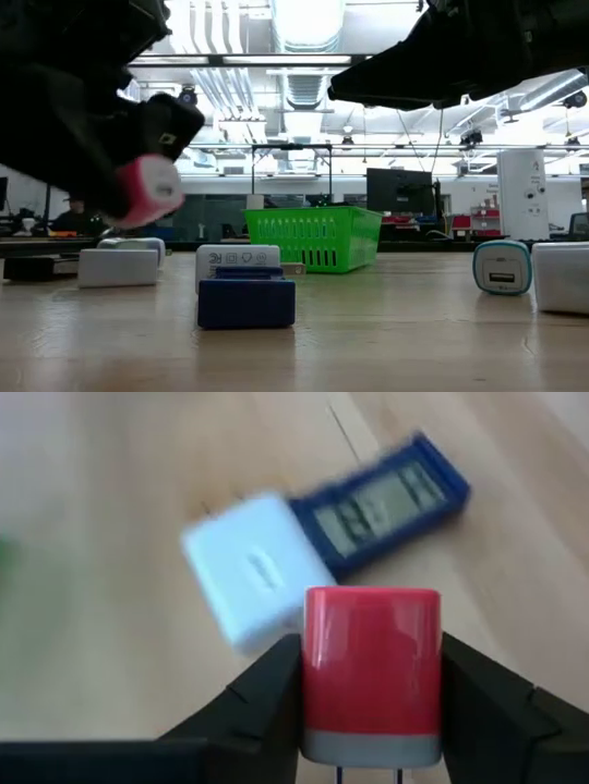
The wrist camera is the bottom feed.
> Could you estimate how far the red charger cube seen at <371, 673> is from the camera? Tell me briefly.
I'd say 7.9 cm.
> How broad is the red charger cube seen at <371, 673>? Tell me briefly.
2.6 cm
